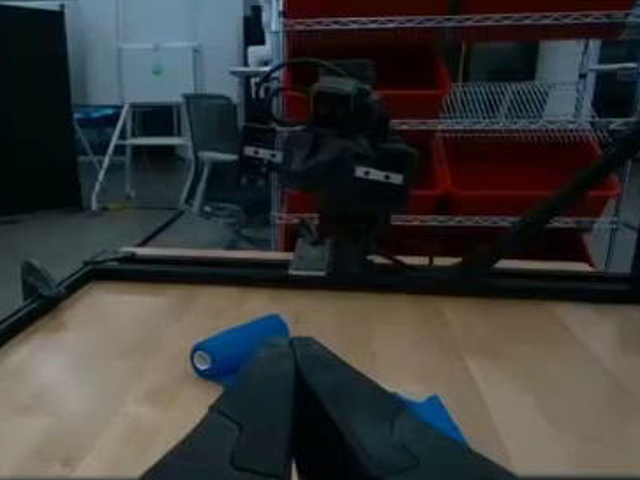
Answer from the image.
[INFO] depth at the spot at (545, 165) (m): 2.20
[INFO] depth to the spot at (284, 105) (m): 1.95
[INFO] the spot at (408, 233) minus the spot at (224, 385) depth (m): 1.63
[INFO] the spot at (221, 124) z distance from camera (m): 3.32
[INFO] Euclidean the spot at (408, 233)–the spot at (545, 165) (m): 0.55
[INFO] the spot at (505, 59) camera range (m): 2.42
[INFO] the spot at (362, 348) camera distance (m): 0.60
